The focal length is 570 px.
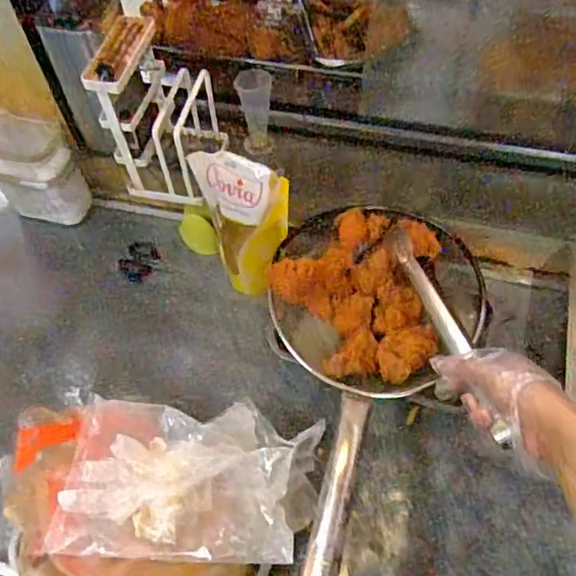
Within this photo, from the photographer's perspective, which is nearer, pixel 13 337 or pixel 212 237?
pixel 13 337

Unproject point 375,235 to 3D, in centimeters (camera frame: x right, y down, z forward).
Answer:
(12.8, -7.8, 84.8)

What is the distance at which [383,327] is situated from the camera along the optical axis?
795mm

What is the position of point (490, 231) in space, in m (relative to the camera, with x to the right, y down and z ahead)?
(0.340, -0.094, 0.971)

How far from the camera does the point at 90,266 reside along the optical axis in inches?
37.37

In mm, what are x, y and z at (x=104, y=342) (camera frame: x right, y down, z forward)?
(-281, 84, 876)

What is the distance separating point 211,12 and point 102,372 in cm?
64.9

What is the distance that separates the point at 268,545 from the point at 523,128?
747mm

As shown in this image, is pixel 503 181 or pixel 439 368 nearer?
pixel 439 368

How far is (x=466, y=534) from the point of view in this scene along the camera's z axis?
0.705m

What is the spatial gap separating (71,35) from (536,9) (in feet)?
2.223

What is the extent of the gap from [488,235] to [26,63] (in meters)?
0.772

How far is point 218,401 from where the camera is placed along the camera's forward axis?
0.821m

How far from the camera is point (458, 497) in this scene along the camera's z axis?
2.387 feet

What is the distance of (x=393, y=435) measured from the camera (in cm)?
76.5

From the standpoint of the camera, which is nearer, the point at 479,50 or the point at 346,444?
the point at 346,444

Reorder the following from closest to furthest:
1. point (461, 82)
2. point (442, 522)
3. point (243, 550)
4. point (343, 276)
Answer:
point (243, 550), point (442, 522), point (343, 276), point (461, 82)

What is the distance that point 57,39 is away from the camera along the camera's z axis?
0.807 m

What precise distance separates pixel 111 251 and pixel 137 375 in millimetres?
238

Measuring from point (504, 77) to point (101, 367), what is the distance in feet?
2.541

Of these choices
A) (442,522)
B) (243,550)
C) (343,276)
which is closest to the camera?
(243,550)

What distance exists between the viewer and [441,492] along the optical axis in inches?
28.84

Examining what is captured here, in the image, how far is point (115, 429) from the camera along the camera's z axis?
687 millimetres
